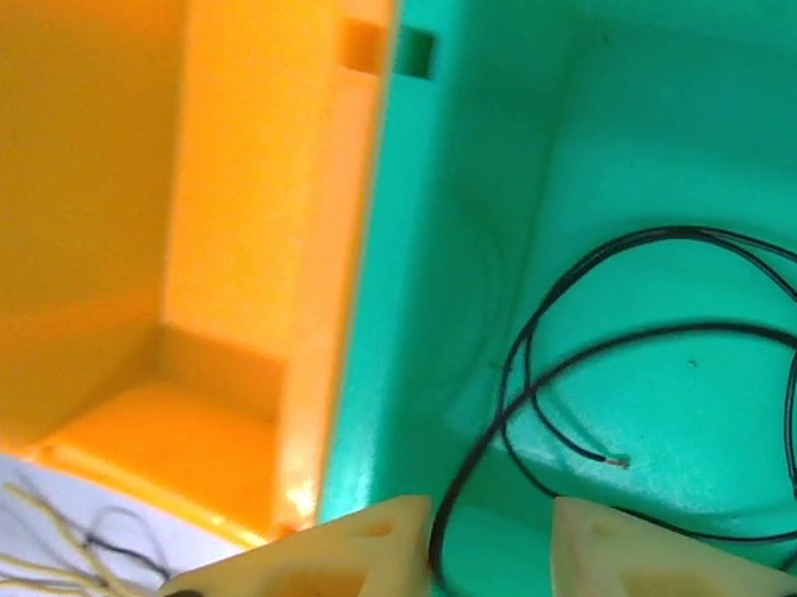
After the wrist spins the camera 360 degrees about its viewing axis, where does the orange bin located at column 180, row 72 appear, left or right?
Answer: left
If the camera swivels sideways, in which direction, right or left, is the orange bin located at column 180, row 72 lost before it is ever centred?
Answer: right
